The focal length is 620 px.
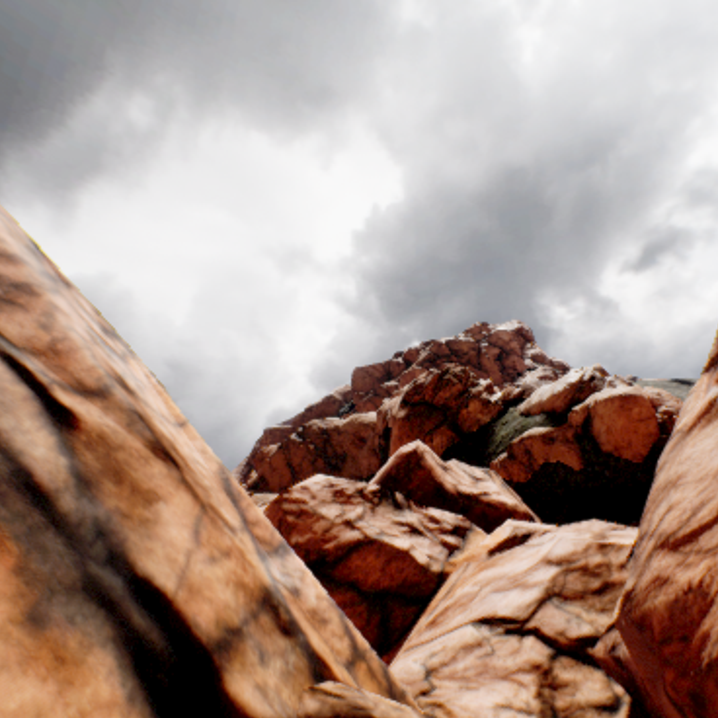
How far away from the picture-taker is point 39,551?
16.3 feet

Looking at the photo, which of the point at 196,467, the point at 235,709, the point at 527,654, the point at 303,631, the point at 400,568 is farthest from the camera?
the point at 400,568

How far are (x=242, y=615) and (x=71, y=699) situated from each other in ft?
8.16

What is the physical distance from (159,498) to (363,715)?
3.07 m

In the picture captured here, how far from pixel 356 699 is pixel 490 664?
4.93m

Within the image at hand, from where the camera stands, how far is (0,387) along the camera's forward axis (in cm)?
572

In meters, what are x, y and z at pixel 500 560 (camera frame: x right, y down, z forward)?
(3.60, 5.09, 15.32)

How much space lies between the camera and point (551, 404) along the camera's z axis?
4939 centimetres

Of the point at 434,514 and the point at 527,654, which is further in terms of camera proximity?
the point at 434,514

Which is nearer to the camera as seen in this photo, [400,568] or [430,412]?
[400,568]

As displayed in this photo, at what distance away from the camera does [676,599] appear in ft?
20.8

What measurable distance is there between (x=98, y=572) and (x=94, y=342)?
354 cm

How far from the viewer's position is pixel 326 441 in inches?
3169

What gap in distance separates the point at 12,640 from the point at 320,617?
16.8 feet

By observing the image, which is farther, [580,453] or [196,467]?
[580,453]

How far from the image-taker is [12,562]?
4.68 meters

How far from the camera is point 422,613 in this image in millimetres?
17585

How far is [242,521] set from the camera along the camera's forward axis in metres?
8.80

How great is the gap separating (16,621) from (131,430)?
9.85 feet

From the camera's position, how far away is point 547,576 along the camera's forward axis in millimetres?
12460

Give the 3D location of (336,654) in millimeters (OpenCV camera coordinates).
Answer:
(-266, 4015, 8481)

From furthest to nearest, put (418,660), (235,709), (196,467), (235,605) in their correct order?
1. (418,660)
2. (196,467)
3. (235,605)
4. (235,709)

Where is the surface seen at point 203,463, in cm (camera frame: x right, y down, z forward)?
(-214, 149, 909)
